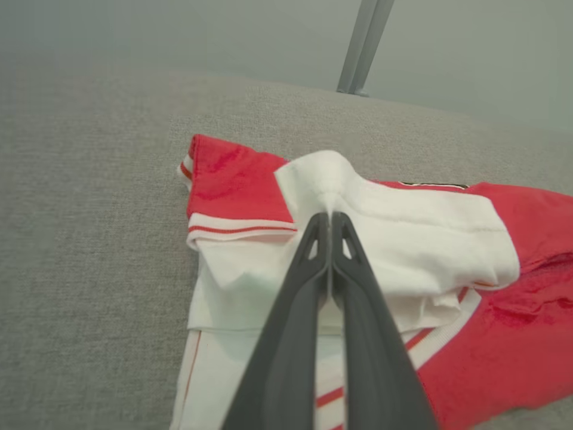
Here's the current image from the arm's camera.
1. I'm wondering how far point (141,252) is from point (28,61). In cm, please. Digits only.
26.7
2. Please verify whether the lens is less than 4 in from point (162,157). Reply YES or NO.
NO.
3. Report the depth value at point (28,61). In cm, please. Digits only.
28.7
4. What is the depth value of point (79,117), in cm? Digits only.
23.2
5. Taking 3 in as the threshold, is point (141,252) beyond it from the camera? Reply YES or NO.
YES.
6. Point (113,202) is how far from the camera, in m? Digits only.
0.182
